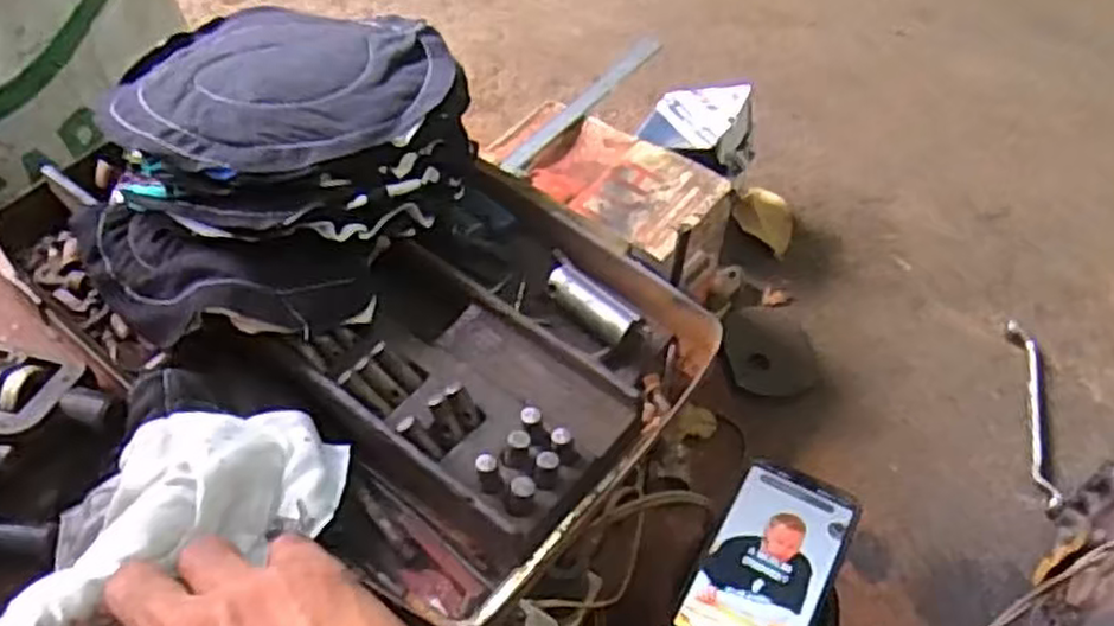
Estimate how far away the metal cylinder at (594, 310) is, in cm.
45.9
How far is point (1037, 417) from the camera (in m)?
0.865
